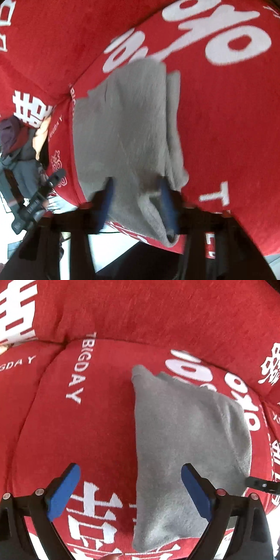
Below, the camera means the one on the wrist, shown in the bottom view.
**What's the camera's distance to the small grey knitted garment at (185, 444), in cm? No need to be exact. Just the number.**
17

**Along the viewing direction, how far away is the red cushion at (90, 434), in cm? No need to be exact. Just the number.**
20

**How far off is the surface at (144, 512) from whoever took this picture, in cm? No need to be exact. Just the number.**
14

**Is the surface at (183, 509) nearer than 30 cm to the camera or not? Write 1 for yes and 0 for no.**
1

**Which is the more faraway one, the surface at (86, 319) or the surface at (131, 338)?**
surface at (131, 338)

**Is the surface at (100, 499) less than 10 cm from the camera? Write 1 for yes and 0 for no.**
0

